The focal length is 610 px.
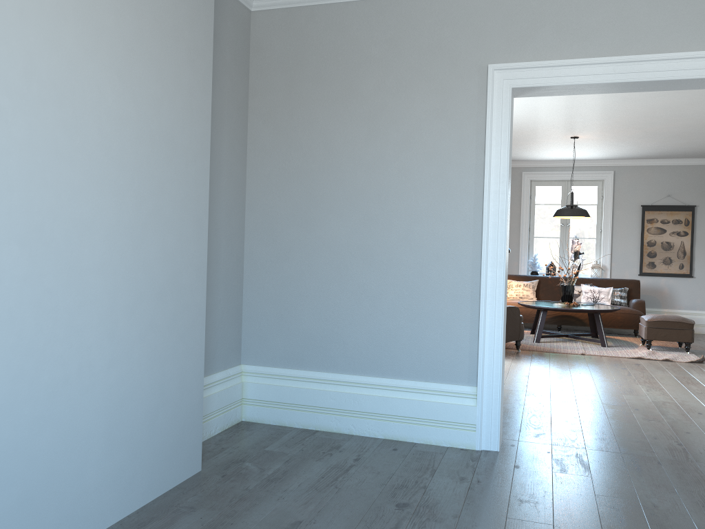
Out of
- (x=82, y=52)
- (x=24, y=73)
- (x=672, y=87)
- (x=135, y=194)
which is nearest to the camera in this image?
(x=24, y=73)

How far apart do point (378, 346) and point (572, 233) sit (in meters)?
7.45

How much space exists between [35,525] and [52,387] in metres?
0.46

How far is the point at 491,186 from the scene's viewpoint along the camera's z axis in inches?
137

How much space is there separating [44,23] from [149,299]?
44.2 inches

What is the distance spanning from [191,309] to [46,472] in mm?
998

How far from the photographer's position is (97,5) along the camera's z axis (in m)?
2.25

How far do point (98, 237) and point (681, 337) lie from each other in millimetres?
7109

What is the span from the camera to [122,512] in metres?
2.48

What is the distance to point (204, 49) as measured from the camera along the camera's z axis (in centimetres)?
294

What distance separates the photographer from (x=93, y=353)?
229 centimetres

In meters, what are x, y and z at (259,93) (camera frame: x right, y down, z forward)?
(-0.60, -1.08, 3.95)

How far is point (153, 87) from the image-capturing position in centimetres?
258

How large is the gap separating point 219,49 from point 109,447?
2331 millimetres

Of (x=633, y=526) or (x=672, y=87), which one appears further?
(x=672, y=87)

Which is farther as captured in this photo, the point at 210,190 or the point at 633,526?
the point at 210,190

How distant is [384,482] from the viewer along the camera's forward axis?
296 cm

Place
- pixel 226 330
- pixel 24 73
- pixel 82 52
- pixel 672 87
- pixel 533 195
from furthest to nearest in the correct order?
pixel 533 195
pixel 226 330
pixel 672 87
pixel 82 52
pixel 24 73

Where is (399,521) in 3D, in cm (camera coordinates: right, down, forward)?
(20, 108, 253)

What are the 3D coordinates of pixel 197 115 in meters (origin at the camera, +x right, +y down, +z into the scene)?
(-0.74, -0.69, 2.91)

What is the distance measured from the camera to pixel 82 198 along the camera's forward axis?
86.8 inches

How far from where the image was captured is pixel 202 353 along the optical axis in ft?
9.91

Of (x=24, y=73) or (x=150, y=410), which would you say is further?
(x=150, y=410)
